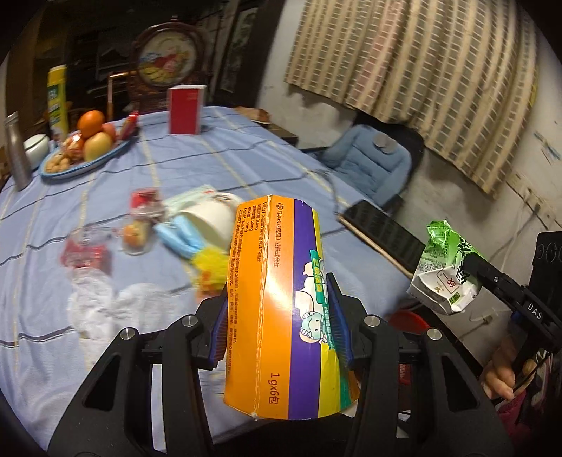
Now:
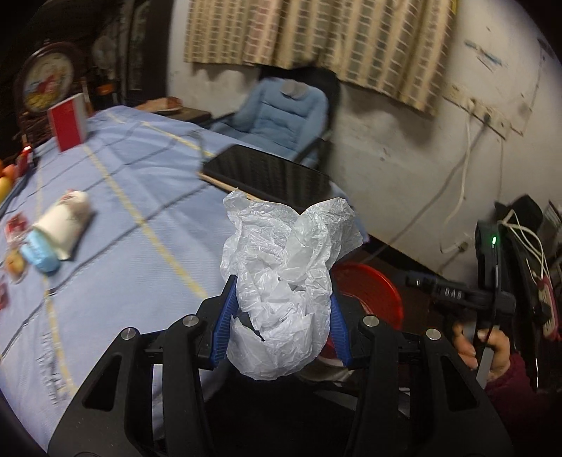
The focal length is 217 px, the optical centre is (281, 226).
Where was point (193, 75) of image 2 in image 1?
[287, 95]
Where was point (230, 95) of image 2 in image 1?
[321, 127]
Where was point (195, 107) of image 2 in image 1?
[283, 127]
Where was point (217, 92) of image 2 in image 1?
[309, 120]
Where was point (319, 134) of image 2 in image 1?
[398, 192]
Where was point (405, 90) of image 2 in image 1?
[478, 171]
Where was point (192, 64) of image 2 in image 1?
[290, 86]
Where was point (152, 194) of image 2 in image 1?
hidden
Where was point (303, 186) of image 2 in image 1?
[412, 250]
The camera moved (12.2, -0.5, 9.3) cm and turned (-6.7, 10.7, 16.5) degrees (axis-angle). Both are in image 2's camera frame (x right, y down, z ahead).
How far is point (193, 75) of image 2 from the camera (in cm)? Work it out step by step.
Same point in image 1: (287, 95)
Lens distortion: too large to triangulate
Estimated depth ≈ 114.1 cm
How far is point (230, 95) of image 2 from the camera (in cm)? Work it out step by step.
Same point in image 1: (321, 127)
Lens distortion: too large to triangulate
Estimated depth ≈ 109.3 cm
